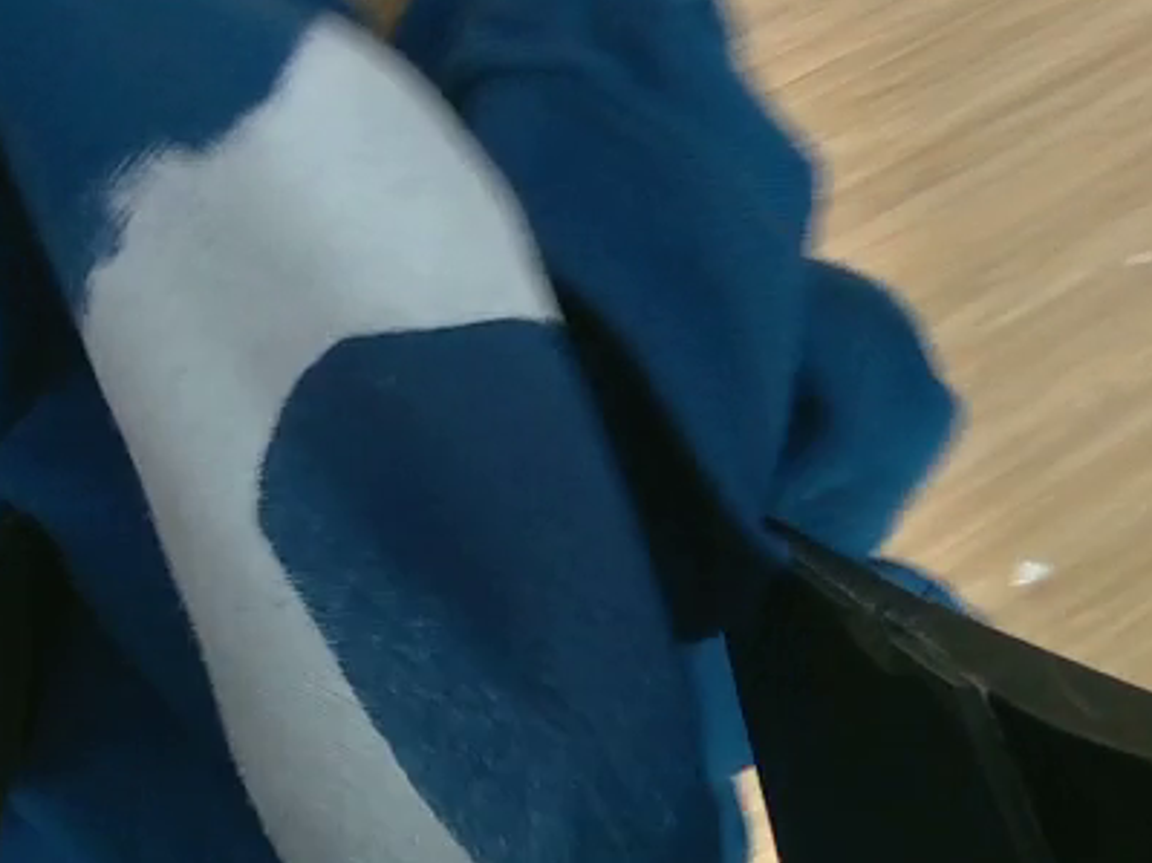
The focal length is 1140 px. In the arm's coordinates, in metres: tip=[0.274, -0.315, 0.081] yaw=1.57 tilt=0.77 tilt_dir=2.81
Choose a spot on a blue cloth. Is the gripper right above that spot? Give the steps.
Blue cloth: at (408, 379)
Spot straight below the gripper: (395, 540)
Error right in the image: about -0.008 m
Error up in the image: about 0.026 m
Image right, in the arm's axes = (cos(yaw), sin(yaw)) = (cos(1.57), sin(1.57)) = (0.001, 1.000)
Image up, in the arm's axes = (-sin(yaw), cos(yaw)) = (-1.000, 0.001)
Move = error right * image right + error up * image up = -0.008 * (0.001, 1.000) + 0.026 * (-1.000, 0.001) = (-0.026, -0.008) m
Target = tip + move = (0.274, -0.315) + (-0.026, -0.008) = (0.248, -0.323) m
Length of the move = sqrt((-0.026)^2 + (-0.008)^2) = 0.027 m
Lined up (within 0.02 m)? 0.027 >= 0.02, so no
